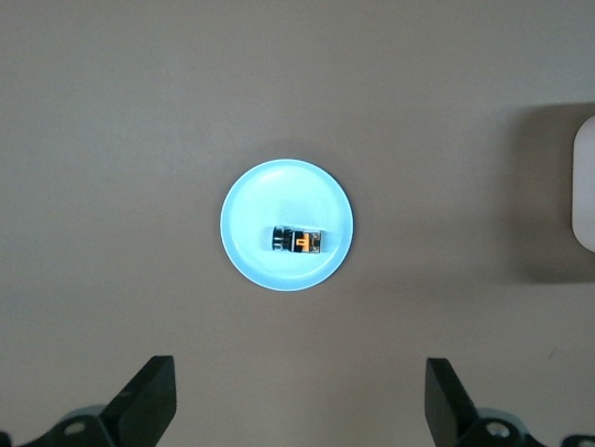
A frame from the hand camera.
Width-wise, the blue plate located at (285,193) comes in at eighteen centimetres.
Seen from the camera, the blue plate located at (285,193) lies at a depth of sixty-one centimetres.
